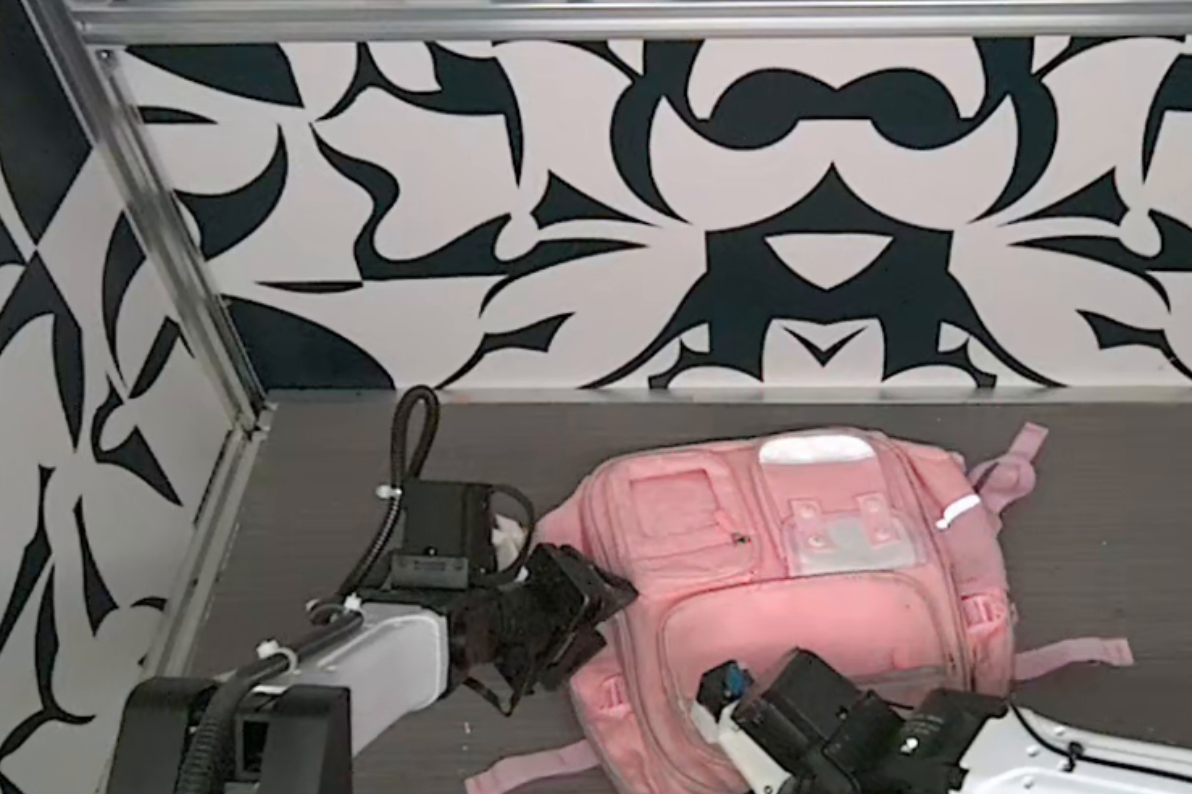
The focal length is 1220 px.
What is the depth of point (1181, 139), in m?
1.075
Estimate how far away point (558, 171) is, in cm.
109.5
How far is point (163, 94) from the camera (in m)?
1.018
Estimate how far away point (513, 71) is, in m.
1.019
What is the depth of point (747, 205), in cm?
111.4
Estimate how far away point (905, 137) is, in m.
1.074
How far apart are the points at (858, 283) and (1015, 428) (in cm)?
21.0
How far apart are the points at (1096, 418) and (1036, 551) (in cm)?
18.9
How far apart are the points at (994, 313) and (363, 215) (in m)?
0.608
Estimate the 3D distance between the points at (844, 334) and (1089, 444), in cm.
27.0
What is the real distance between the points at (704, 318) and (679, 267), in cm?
7.6
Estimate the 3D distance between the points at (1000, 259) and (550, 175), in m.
0.425
